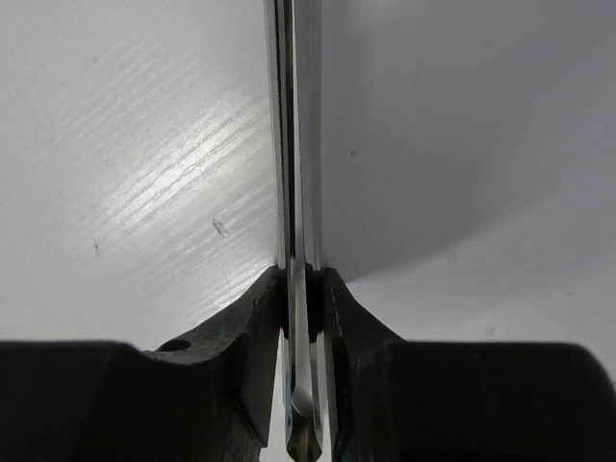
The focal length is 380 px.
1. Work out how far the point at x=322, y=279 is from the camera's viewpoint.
Depth: 13.7 cm.
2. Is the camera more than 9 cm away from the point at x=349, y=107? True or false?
True.
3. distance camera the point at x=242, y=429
Estimated at 8.0 cm.
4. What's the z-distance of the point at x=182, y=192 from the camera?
The camera is 13.9 cm from the point at x=182, y=192.
